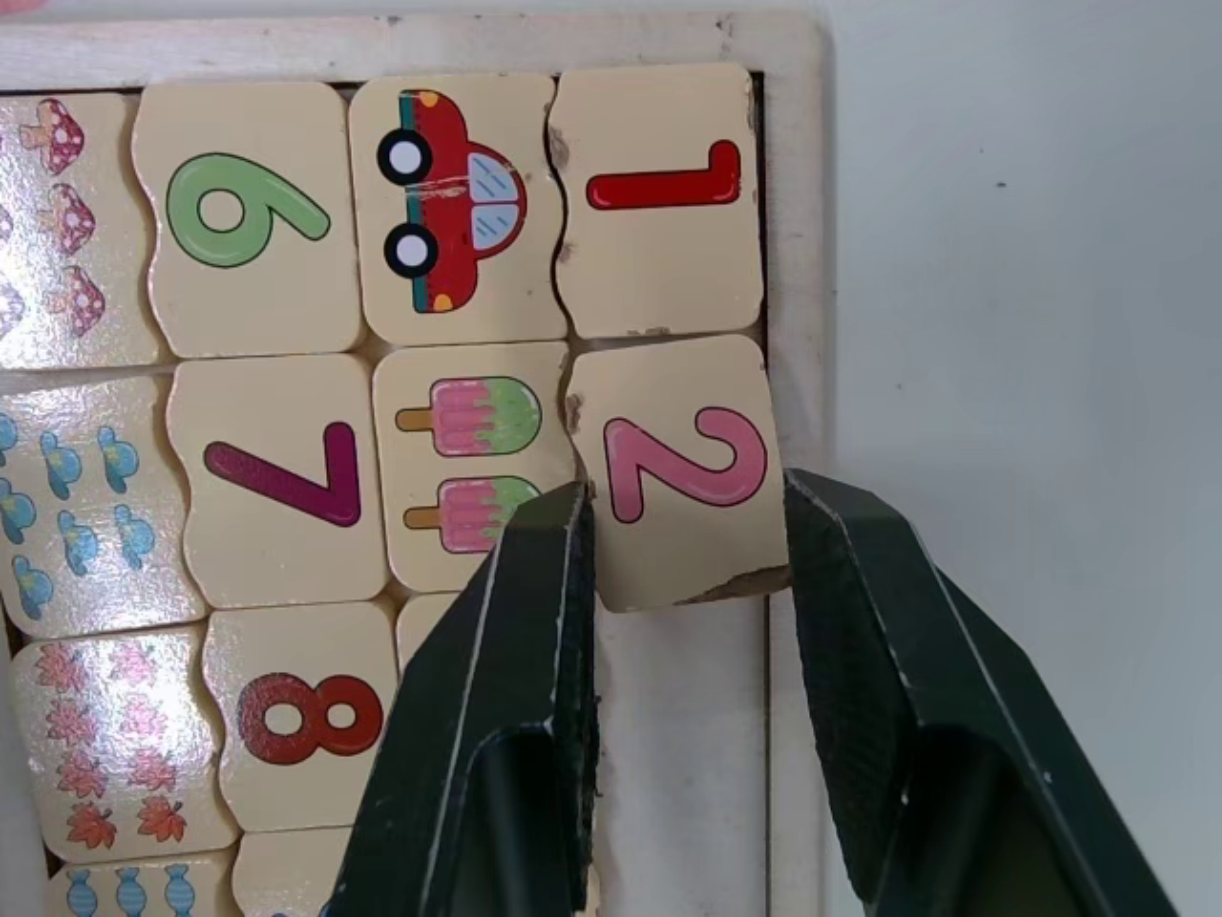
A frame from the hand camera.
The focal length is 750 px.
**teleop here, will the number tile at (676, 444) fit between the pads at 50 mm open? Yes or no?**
yes

